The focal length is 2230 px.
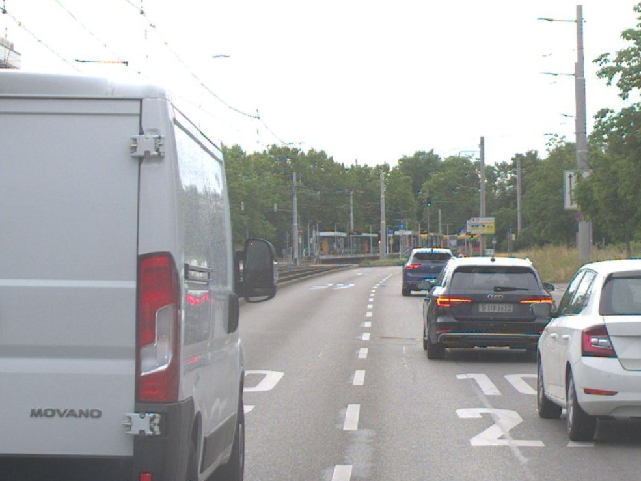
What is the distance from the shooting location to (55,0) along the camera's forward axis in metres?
8.28

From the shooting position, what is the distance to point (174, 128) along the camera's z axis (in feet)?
28.5

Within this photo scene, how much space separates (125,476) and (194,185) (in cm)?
155

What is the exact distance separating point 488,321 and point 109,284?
70.1 feet

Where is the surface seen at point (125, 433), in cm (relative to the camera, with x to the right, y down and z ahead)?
(-72, 71, 821)

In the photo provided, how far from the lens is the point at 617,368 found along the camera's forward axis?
655 inches

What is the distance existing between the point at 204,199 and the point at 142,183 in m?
1.49

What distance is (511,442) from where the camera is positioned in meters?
16.7

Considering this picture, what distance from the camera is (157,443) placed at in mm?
8159

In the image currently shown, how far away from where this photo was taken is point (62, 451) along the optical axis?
27.2 ft

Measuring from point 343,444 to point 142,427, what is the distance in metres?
8.76

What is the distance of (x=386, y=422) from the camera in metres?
18.8

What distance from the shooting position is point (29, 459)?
826cm

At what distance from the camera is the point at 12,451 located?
8271mm

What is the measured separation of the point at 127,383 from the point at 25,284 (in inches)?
20.7

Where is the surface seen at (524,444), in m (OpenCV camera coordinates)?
(1.56, 1.55, 17.02)

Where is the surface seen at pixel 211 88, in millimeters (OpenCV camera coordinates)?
(-401, -556, 8255)
